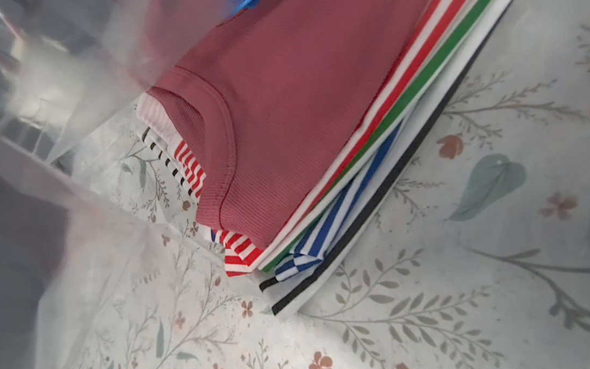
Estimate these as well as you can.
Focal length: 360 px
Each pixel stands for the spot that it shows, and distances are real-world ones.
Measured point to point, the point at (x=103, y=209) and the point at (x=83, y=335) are 150 millimetres apart.
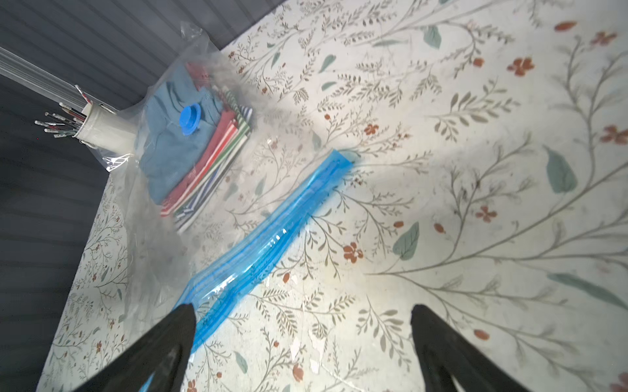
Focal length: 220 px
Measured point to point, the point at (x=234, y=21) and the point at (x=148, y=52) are 249 millimetres apart.
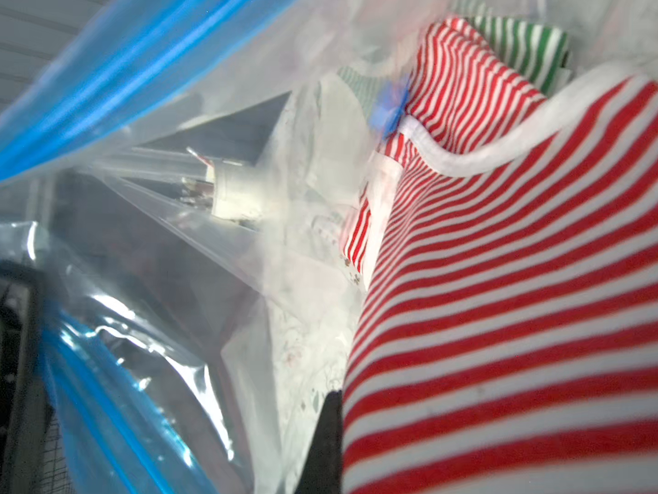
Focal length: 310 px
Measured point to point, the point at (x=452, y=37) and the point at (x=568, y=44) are 66 millimetres apart.
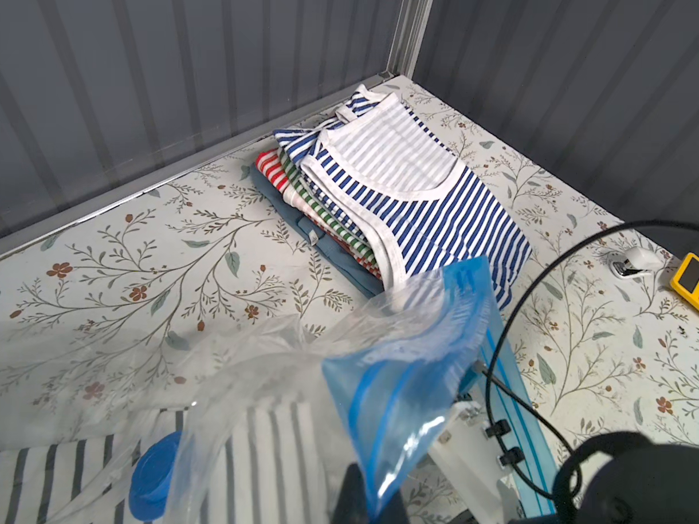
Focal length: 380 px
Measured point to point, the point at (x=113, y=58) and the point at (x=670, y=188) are 722 millimetres apart.
